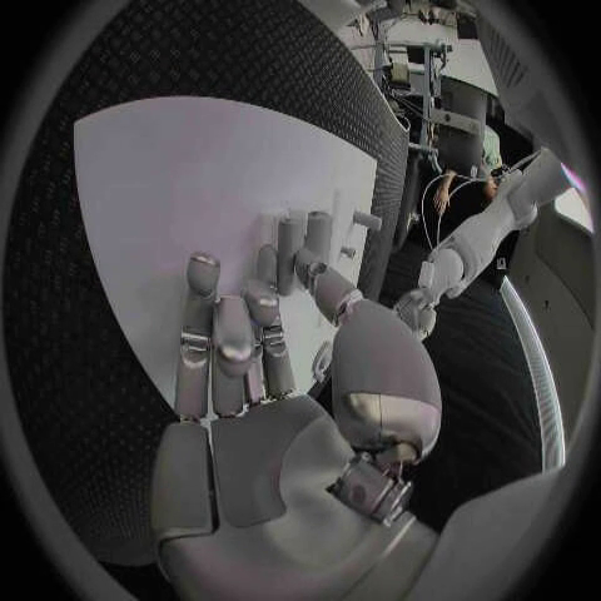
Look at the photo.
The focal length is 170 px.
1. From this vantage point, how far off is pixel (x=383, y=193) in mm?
It's roughly 353 millimetres from the lens.
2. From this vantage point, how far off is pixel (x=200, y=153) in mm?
It's roughly 74 millimetres from the lens.
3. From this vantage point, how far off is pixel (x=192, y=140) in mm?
It's roughly 67 millimetres from the lens.
